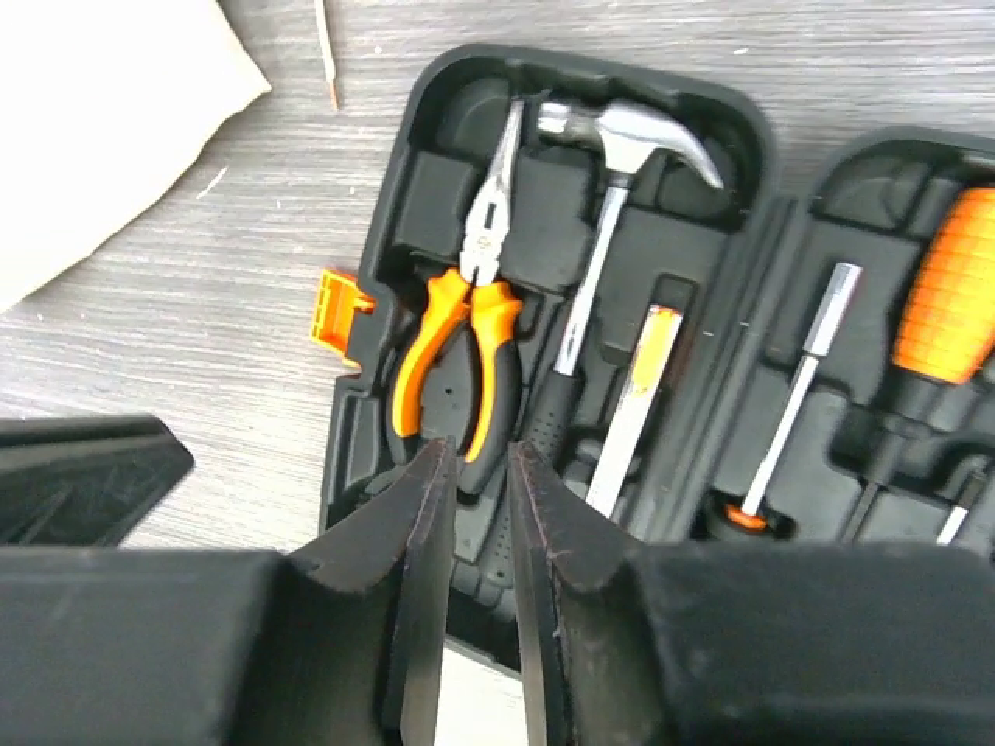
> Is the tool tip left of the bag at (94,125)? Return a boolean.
false
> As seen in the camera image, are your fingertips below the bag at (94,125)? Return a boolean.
true
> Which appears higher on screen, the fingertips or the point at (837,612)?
the fingertips
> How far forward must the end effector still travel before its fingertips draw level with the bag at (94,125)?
220 mm
